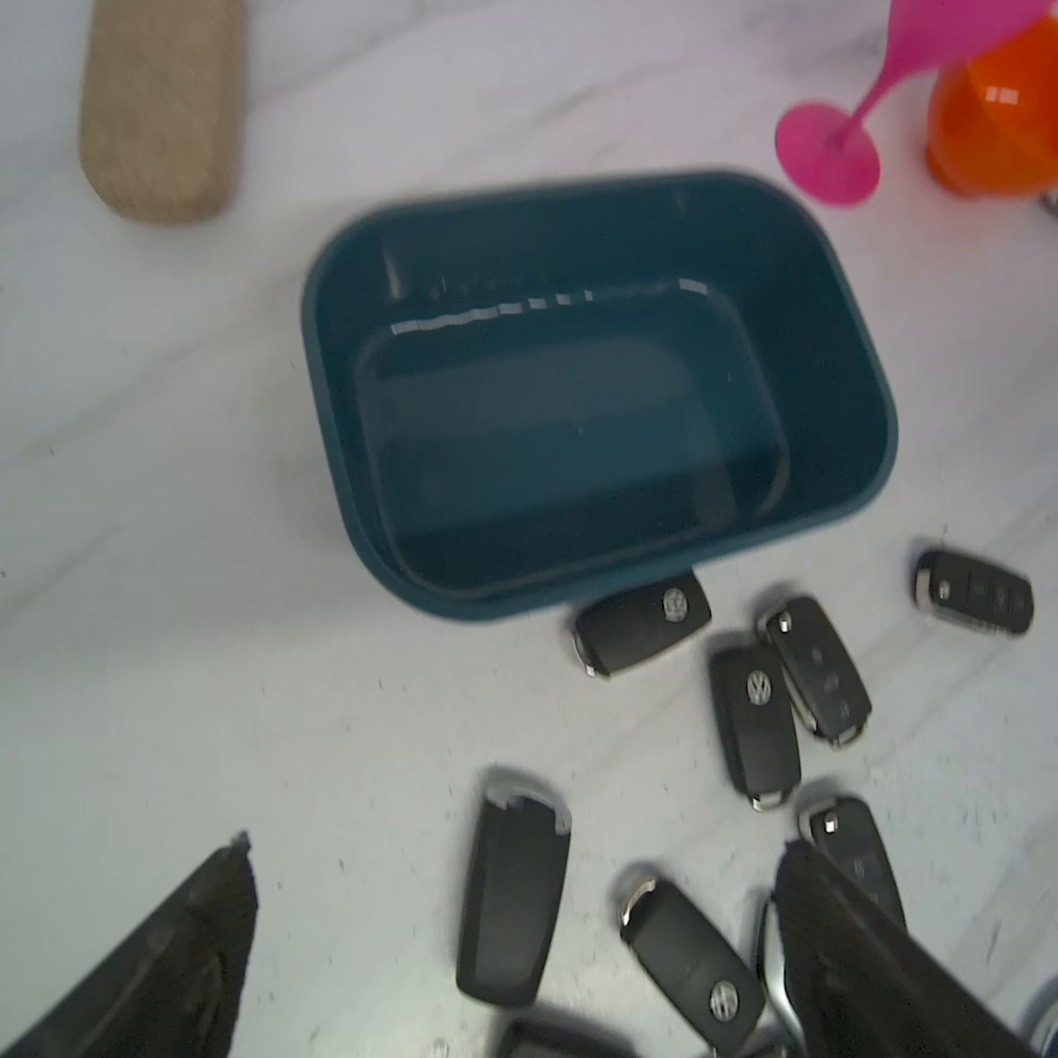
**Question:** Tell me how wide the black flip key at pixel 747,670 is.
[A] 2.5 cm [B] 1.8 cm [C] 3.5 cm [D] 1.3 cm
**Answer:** C

